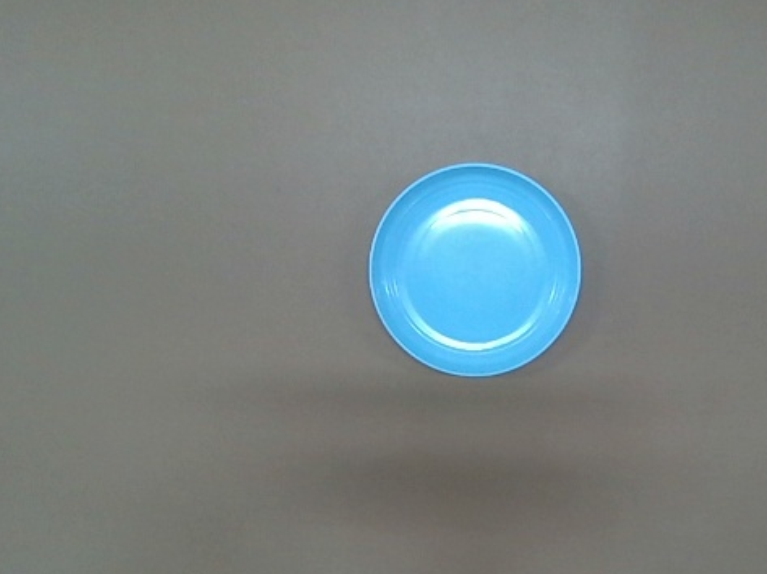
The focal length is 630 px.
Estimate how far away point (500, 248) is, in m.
0.60
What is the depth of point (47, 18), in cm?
56.9
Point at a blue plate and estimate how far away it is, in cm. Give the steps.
Pixel: (474, 268)
Edge pixels: (475, 164), (475, 375)
Span in the image = 375 - 164 = 211 px
Actual span ≈ 19.7 cm
Distance from the camera = focal length * actual span / span in the image = 630 * 19.7 / 211 = 58.8 cm
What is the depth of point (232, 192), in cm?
59.7
